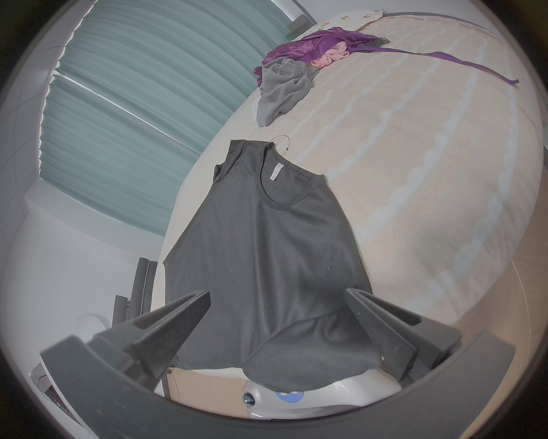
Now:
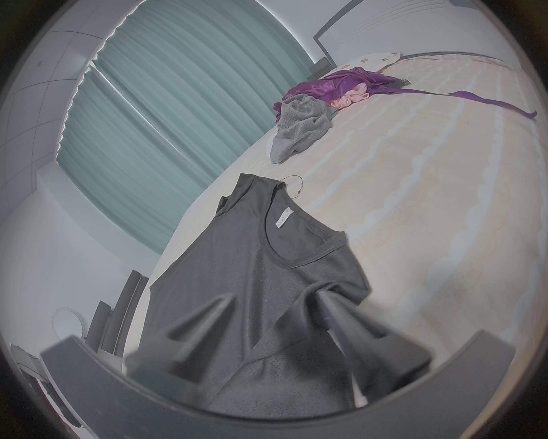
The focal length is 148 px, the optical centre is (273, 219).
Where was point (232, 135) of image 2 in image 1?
[214, 104]
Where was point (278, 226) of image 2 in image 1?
[272, 179]
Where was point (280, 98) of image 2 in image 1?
[260, 62]
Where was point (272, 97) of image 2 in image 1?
[251, 59]
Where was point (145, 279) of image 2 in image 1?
[154, 262]
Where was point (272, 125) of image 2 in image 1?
[254, 89]
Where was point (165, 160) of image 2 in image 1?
[149, 142]
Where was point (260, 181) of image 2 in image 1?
[250, 144]
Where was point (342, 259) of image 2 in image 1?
[323, 194]
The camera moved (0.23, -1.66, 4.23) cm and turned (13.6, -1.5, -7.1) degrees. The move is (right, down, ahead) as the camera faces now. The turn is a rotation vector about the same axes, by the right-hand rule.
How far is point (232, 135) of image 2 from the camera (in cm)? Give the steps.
Same point in image 1: (214, 104)
Lens distortion: too large to triangulate
Depth ≈ 136.0 cm
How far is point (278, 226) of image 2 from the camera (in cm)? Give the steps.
Same point in image 1: (272, 179)
Lens distortion: small
Without the rotation = (272, 179) rotated by (-13.6, 1.5, 7.1) degrees = (279, 215)
Parallax in y = 215 - 226 = -11 px
Pixels from centre = 215 - 219 = -4 px
Depth = (focal length * move down - pixels from centre * move ahead) / parallax = (148 * (-1.66) - (-4) * 4.23) / (-11) = (-245.68 - (-16.92)) / (-11) = -228.76 / (-11) = 20.8 cm
